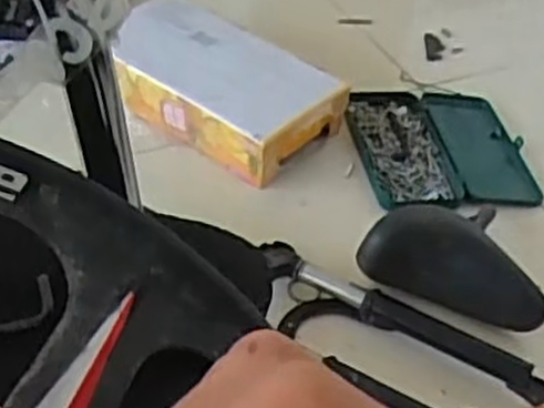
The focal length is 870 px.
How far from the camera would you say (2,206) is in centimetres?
36.1

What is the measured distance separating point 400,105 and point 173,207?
41.3cm

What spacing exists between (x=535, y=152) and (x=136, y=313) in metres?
1.07

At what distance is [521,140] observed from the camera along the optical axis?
1294 mm

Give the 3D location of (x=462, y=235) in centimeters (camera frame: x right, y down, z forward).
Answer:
(21.5, 3.6, 98.6)

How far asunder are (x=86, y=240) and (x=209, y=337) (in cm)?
7.0

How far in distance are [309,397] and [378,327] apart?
83.5 centimetres

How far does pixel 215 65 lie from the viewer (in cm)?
127.5

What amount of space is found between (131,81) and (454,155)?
0.47m

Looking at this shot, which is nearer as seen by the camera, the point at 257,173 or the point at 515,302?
the point at 515,302

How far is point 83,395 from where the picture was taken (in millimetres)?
336

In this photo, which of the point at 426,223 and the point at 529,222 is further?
the point at 529,222

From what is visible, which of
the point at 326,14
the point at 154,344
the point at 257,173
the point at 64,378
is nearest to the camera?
the point at 64,378

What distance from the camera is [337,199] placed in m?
1.17

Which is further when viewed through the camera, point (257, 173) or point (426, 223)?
point (257, 173)

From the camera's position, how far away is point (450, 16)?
1.95 meters

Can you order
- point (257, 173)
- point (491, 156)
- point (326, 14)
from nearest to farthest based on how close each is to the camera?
point (257, 173), point (491, 156), point (326, 14)

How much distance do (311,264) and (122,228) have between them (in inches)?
26.37

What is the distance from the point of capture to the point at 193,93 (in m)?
1.29

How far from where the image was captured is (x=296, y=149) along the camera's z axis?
116.7cm

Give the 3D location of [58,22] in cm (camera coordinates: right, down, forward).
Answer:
(-9.7, -8.2, 39.6)

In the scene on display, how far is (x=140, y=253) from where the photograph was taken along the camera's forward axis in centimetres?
39.0

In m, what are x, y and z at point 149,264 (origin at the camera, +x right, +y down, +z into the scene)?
(-0.056, 0.027, 0.391)
